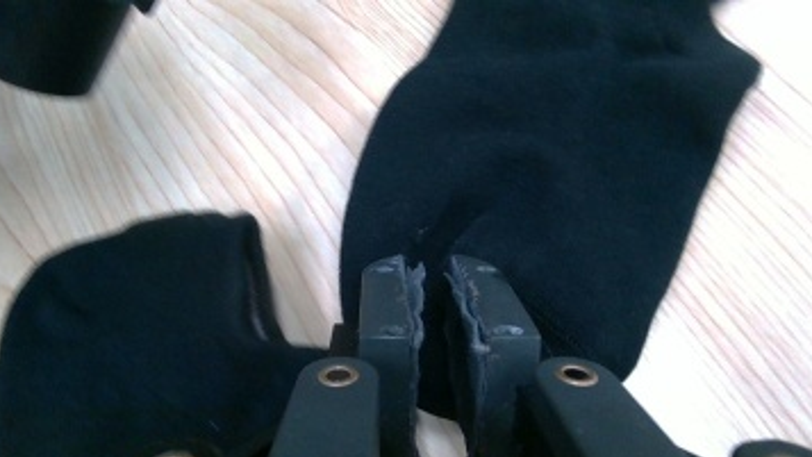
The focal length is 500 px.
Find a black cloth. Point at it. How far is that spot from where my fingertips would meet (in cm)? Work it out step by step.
Where the fingertips would meet: at (427, 301), depth ≈ 11.2 cm
Black cloth: at (547, 135), depth ≈ 11.2 cm
Ahead = object depth − fingertip depth = 11.2 − 11.2 = 0.0 cm
Right of the fingertips ≈ 2.7 cm
Down from the fingertips ≈ -3.8 cm
Straight-line distance = √(ahead² + right² + down²) = √(0.0² + 2.7² + (-3.8)²) = 4.7 cm
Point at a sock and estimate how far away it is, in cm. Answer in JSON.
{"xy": [146, 358], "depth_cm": 9.7}
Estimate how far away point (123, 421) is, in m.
0.095
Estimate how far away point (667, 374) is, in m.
0.105
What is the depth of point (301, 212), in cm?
13.6
